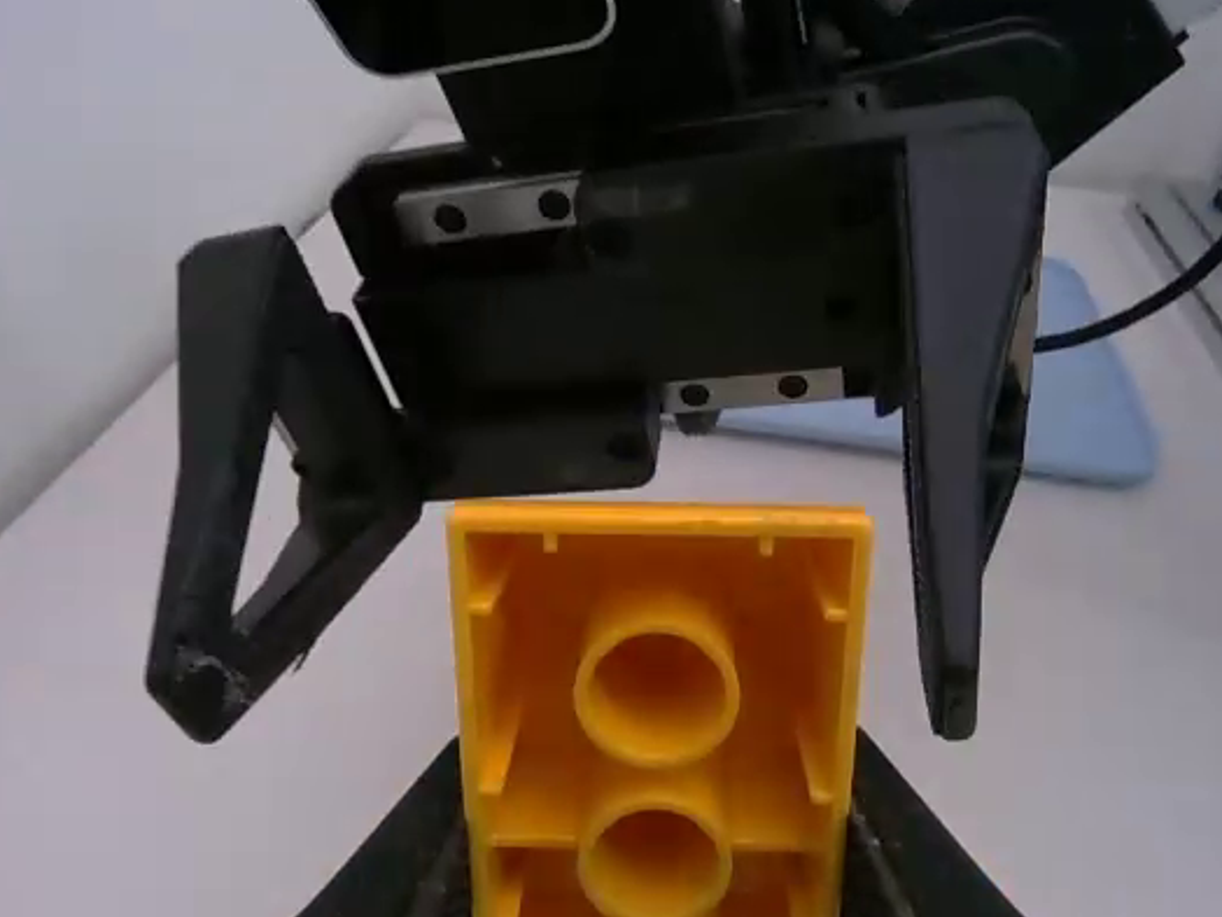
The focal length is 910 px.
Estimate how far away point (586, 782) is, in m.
0.078
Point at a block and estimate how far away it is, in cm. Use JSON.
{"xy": [658, 656], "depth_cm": 8.2}
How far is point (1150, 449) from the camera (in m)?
0.531
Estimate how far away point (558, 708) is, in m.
0.081
